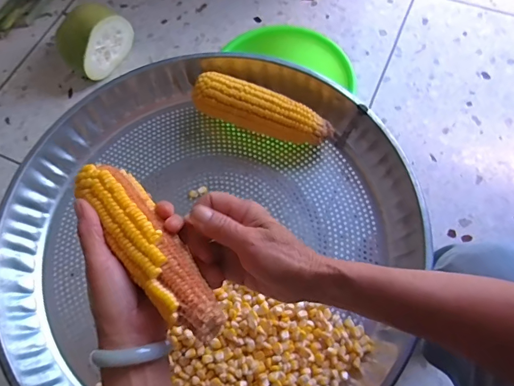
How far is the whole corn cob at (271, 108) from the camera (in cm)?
53.7
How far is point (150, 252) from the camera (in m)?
0.310
